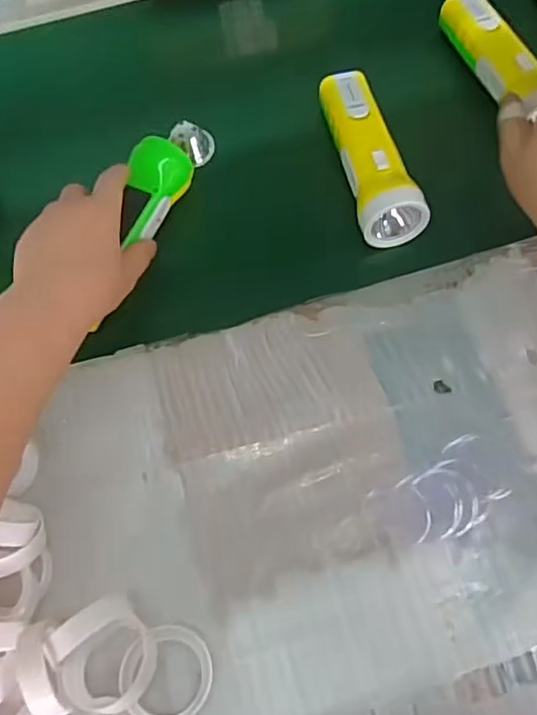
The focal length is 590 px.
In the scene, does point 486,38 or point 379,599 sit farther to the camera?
point 486,38

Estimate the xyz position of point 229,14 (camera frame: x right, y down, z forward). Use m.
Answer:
(-0.040, -0.345, 0.597)

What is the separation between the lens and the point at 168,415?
0.424 metres

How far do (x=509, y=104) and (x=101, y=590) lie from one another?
0.447 metres

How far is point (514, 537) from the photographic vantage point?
0.392 m

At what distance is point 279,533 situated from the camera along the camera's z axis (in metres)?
0.396

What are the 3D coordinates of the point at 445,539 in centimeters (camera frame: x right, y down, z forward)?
(11.7, 12.0, 39.2)

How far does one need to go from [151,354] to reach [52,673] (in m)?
0.214

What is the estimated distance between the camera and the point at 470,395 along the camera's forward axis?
0.427 m

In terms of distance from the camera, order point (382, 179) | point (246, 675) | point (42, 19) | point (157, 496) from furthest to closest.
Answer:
point (42, 19) → point (382, 179) → point (157, 496) → point (246, 675)

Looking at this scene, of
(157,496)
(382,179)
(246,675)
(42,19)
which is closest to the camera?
(246,675)

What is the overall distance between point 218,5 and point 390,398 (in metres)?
0.436

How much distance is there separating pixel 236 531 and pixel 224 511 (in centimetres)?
1.5

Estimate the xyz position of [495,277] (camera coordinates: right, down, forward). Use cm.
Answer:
(17.3, -6.1, 45.2)

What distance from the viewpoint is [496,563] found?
38.7cm

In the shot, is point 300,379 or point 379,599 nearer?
point 379,599

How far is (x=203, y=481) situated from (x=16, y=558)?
124mm

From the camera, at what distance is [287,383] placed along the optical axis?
432 mm

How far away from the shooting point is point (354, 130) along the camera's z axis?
471 mm

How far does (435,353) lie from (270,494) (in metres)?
0.158

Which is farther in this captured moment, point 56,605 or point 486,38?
point 486,38

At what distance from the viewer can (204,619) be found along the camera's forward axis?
1.239 feet

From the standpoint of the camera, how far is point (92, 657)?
366 millimetres
